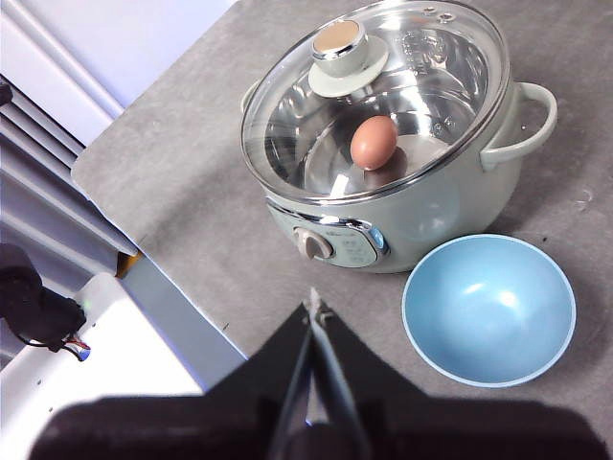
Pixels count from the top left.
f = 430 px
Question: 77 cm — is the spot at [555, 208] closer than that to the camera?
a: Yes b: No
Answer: a

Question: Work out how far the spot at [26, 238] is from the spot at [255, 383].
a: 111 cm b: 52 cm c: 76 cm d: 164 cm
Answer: d

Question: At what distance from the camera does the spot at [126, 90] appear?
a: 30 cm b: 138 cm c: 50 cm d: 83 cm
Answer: b

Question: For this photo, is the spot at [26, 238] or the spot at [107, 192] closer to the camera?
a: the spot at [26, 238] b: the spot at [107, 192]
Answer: b

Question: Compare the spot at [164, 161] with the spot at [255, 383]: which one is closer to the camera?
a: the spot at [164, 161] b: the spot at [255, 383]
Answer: b

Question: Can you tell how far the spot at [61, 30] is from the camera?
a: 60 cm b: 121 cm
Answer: b

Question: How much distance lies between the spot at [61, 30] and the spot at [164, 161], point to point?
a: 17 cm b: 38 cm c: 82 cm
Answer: c

